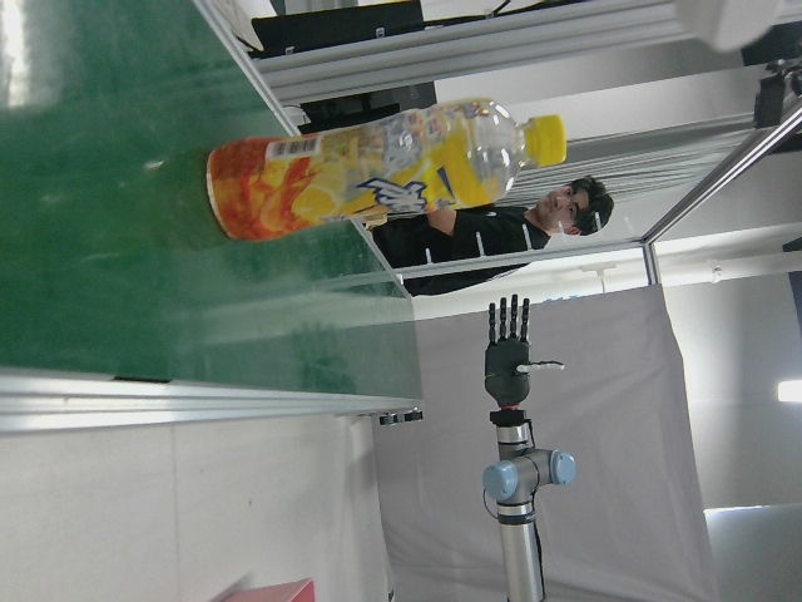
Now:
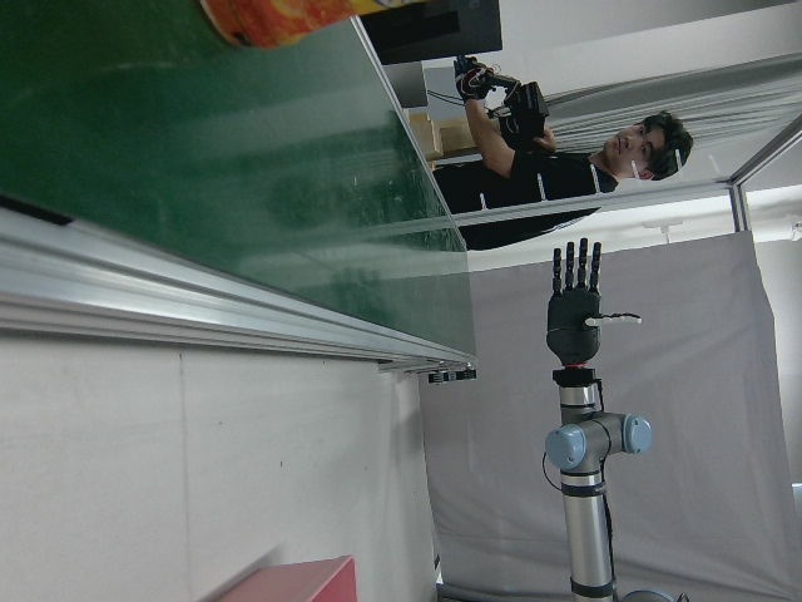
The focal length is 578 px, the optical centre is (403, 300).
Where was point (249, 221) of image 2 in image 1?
[249, 349]
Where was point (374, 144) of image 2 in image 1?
[328, 253]
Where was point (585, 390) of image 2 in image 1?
[518, 429]
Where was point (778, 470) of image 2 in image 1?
[692, 497]
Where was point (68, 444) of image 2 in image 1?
[95, 492]
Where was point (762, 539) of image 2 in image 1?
[679, 559]
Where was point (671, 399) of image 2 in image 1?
[597, 434]
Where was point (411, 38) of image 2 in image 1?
[362, 122]
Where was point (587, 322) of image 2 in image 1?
[518, 369]
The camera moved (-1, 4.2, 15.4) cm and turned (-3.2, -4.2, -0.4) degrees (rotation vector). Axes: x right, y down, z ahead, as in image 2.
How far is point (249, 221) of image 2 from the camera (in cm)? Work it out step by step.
In image 1: (249, 349)
Lens distortion: small
Corrected for the turn = (249, 349) rotated by (3.2, 4.2, 0.4) degrees = (294, 315)
Parallax in y = 315 - 221 = 94 px
Pixels from centre = 315 - 300 = 15 px
Depth = (focal length * move down - pixels from centre * move ahead) / parallax = (578 * 4.2 - 15 * 15.4) / 94 = (2427.6 - 231) / 94 = 2196.6 / 94 = 23.4 cm
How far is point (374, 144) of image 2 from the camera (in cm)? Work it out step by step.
In image 1: (328, 253)
Lens distortion: small
Corrected for the turn = (328, 253) rotated by (3.2, 4.2, 0.4) degrees = (371, 220)
Parallax in y = 220 - 144 = 76 px
Pixels from centre = 220 - 300 = -80 px
Depth = (focal length * move down - pixels from centre * move ahead) / parallax = (578 * 4.2 - (-80) * 15.4) / 76 = (2427.6 - (-1232)) / 76 = 3659.6 / 76 = 48.2 cm
